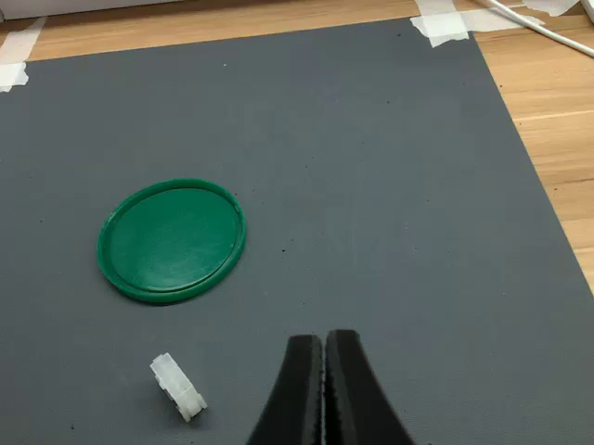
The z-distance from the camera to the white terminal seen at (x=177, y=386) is 10.1 in.
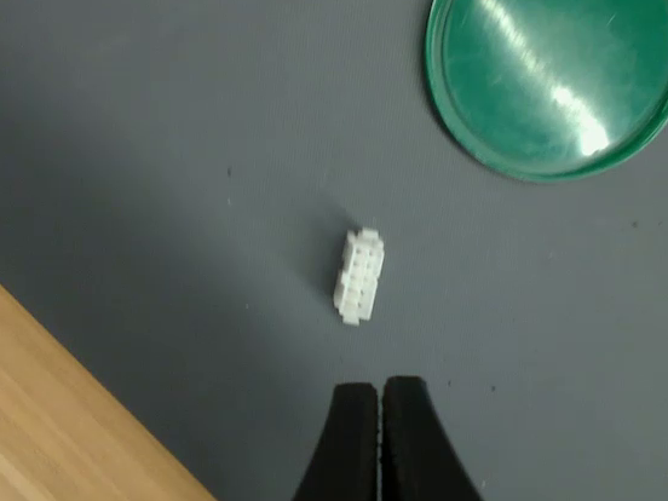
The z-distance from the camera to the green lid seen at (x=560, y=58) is 9.2 in.
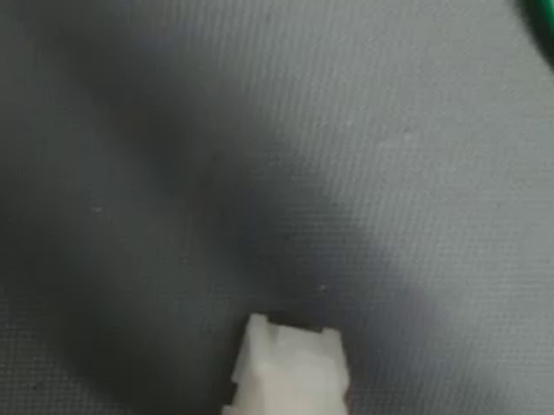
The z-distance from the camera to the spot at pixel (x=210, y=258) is 5.0 in.
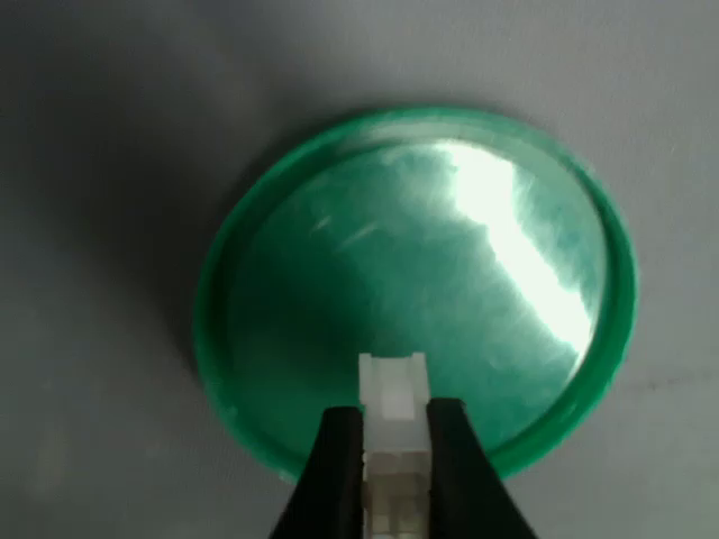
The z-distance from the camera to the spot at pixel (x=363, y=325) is 5.3 in.
